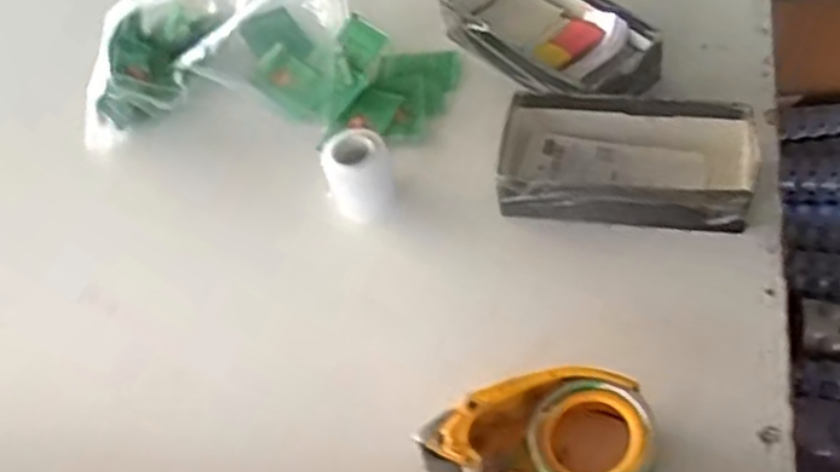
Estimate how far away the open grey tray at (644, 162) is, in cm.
75.9
